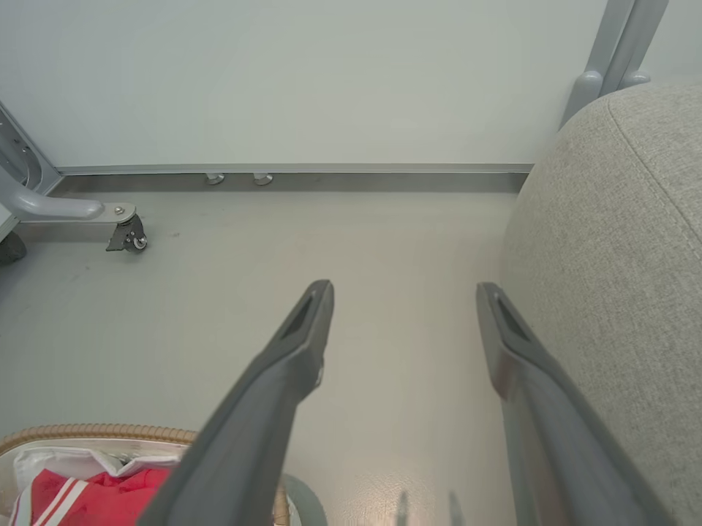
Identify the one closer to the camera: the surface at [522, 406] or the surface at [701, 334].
The nearer one is the surface at [522, 406].
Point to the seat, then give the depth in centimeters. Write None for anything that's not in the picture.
[691, 255], 15.8 centimeters
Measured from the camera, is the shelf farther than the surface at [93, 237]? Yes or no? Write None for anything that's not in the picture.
None
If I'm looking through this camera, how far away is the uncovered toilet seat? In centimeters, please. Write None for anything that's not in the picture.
None
